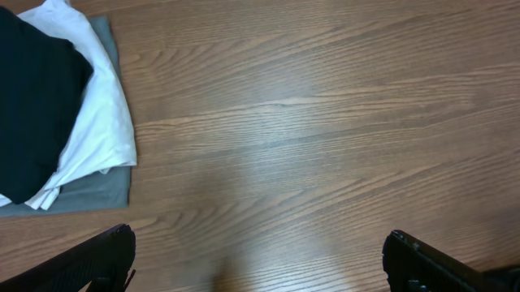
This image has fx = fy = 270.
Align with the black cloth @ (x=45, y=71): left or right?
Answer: left
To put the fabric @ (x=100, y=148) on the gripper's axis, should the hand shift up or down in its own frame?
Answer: down
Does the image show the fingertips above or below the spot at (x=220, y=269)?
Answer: above
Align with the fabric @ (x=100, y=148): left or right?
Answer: left
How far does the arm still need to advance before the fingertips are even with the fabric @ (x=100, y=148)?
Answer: 27.3 centimetres
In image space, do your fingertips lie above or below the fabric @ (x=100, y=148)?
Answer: below
